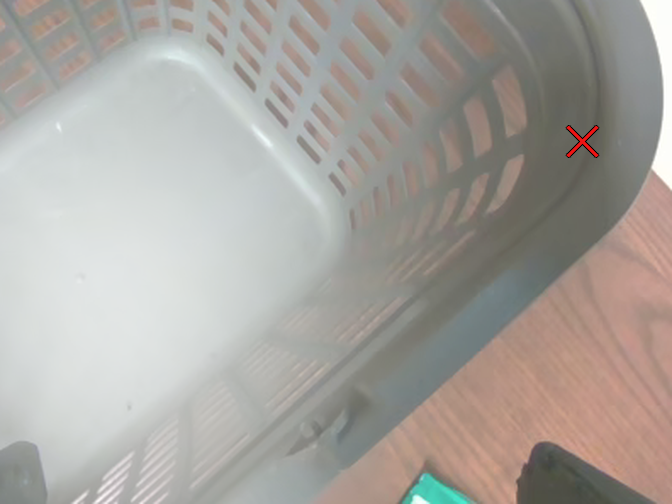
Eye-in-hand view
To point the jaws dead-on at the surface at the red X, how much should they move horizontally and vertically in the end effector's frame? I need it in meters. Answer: 0.108 m right / 0.030 m up
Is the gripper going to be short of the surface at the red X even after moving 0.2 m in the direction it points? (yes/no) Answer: no
